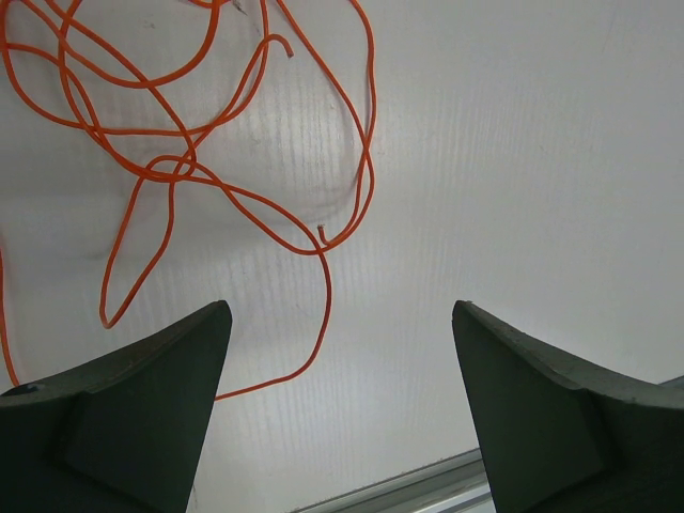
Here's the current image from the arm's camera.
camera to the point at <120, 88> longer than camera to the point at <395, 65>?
No.
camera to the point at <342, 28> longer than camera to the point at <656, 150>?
No.
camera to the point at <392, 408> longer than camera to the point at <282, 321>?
Yes.
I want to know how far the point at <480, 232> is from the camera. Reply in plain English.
That's 23.8 centimetres.
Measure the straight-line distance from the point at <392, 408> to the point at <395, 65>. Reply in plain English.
Around 19.3 centimetres, point to point.
